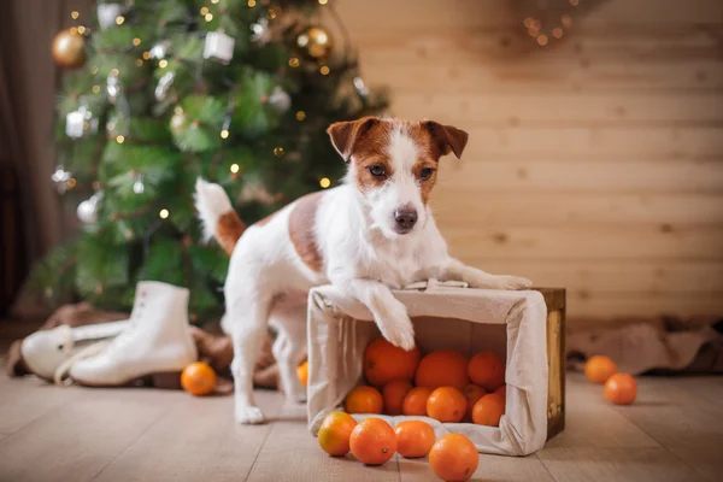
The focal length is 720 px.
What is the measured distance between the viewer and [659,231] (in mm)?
4109

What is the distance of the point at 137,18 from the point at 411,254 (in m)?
2.07

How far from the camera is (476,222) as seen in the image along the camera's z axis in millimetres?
4137

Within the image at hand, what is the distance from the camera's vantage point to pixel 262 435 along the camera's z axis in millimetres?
2176

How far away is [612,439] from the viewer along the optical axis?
2146 millimetres

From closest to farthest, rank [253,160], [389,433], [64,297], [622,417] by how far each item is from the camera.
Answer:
[389,433], [622,417], [253,160], [64,297]

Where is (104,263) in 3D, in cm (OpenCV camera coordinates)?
(-119, 10, 333)

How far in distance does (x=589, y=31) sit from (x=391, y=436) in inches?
119

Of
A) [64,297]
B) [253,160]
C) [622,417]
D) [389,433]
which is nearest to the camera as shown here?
[389,433]

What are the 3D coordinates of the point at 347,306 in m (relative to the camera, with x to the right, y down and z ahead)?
(-0.04, 0.19, 2.11)

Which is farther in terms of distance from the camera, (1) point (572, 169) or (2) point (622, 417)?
(1) point (572, 169)

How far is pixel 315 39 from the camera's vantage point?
11.2ft

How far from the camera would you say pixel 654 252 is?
4.12 m

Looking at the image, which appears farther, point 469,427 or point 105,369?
point 105,369

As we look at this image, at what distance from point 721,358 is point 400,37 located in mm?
2353

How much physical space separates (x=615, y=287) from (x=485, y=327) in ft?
6.73

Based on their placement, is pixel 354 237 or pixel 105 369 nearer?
pixel 354 237

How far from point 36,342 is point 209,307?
780mm

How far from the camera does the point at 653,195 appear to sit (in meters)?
4.10

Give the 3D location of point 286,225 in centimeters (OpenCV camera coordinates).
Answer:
(-25, -5, 242)

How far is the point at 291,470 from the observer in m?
1.85

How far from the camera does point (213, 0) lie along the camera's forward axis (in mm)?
3109

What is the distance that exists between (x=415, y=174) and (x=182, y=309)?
1281 millimetres
